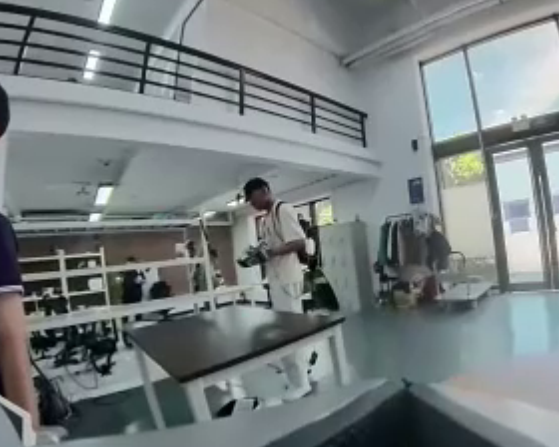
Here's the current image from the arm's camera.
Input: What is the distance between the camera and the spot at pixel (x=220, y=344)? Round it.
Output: 1.22 m
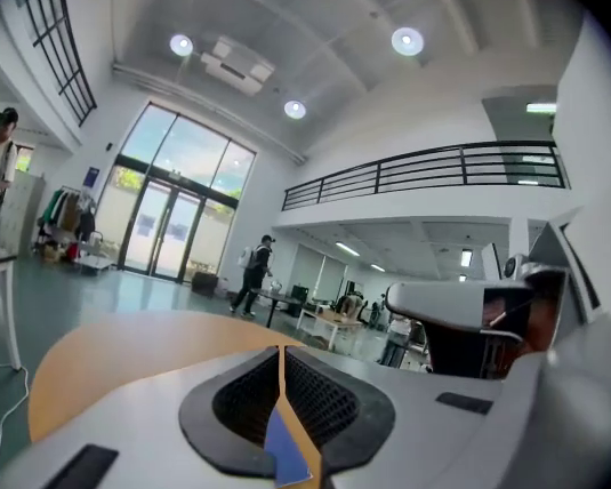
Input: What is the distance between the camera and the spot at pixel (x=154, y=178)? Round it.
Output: 2.86 m
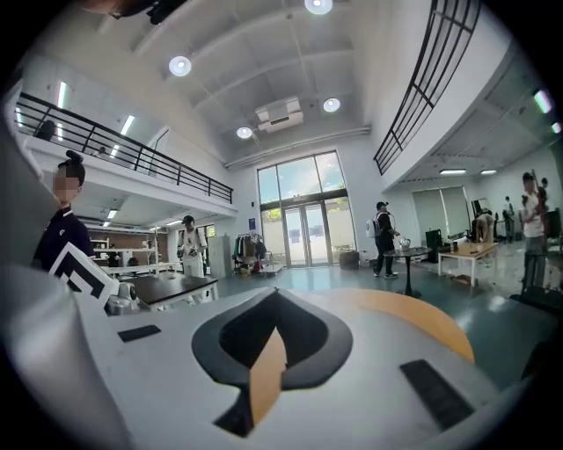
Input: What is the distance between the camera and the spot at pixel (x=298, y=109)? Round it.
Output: 3.04 m
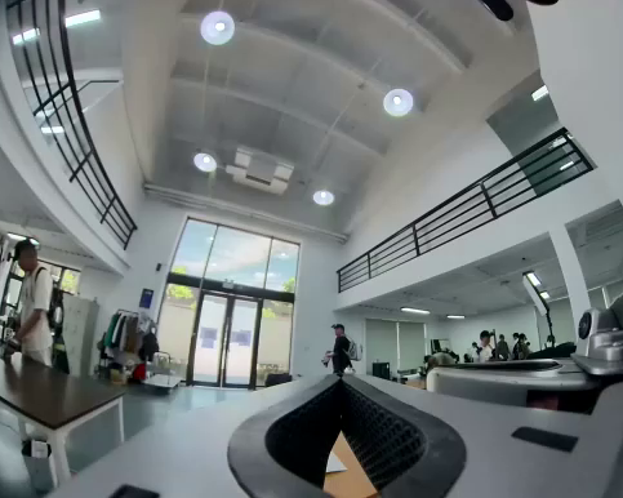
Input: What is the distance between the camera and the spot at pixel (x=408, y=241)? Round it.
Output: 3.42 m
